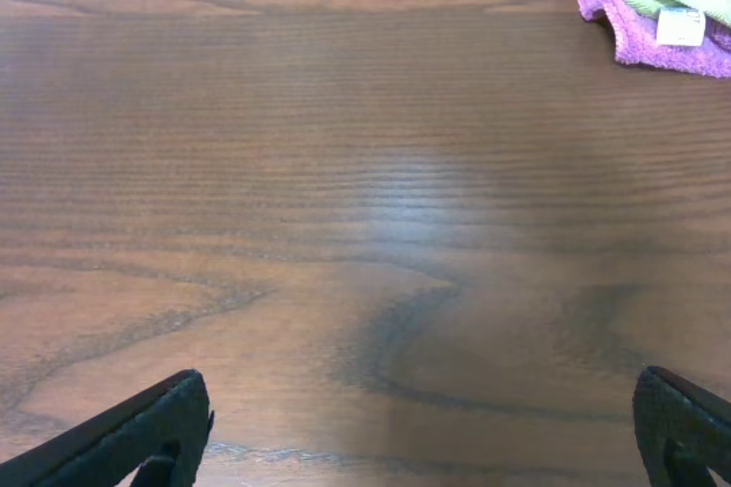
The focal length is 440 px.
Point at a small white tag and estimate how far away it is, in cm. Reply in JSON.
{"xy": [681, 25], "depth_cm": 22.7}
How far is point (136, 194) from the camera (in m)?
0.214
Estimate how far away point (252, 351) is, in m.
0.182
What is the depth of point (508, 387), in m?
0.176
